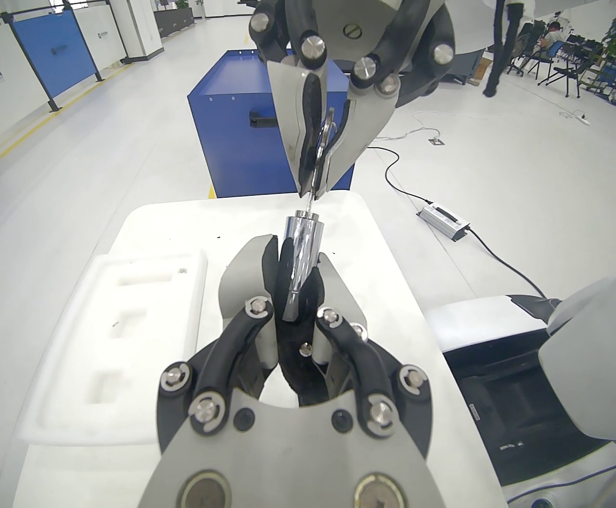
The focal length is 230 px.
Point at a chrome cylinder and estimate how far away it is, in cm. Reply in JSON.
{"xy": [304, 228], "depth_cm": 10.7}
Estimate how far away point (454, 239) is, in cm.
133.7
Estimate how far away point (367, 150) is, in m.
2.037
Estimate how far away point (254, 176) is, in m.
0.647
